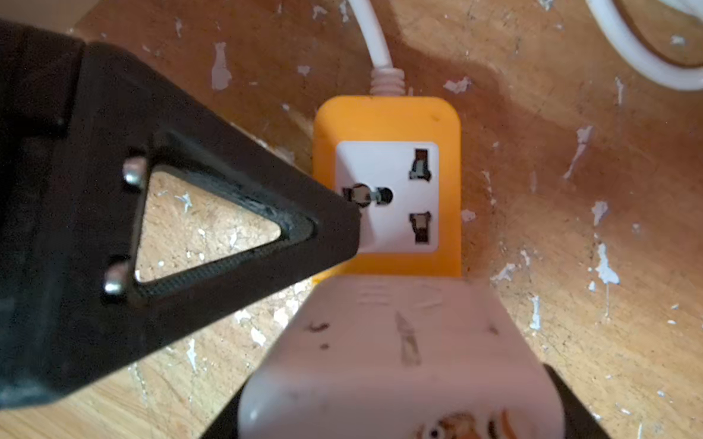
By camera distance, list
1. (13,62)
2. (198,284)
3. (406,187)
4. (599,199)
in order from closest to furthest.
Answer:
(13,62)
(198,284)
(406,187)
(599,199)

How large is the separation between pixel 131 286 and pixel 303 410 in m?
0.04

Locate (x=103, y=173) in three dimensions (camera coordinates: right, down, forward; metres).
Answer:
(-0.048, -0.009, 0.085)

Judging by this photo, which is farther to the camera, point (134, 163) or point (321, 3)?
point (321, 3)

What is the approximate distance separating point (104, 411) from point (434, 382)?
215 millimetres

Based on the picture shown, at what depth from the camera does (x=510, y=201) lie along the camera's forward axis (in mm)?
156

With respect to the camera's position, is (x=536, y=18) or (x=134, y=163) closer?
(x=134, y=163)

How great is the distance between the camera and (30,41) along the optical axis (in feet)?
0.26

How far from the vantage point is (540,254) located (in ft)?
0.52

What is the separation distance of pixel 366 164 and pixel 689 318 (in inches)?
5.60

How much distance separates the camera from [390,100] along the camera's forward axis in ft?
0.41

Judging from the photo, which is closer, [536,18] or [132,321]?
[132,321]

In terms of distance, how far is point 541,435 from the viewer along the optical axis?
0.223ft

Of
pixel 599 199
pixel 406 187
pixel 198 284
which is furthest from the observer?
pixel 599 199

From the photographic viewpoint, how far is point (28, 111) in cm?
7.9

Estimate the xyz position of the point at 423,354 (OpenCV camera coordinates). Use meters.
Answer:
(0.014, 0.022, 0.076)

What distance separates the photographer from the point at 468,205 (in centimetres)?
16.1

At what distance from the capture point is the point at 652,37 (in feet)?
0.43

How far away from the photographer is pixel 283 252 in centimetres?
11.1

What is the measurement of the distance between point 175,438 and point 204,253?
0.09 m

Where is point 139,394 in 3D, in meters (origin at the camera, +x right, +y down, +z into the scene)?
(-0.100, 0.076, 0.220)

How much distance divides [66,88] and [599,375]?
0.20 m
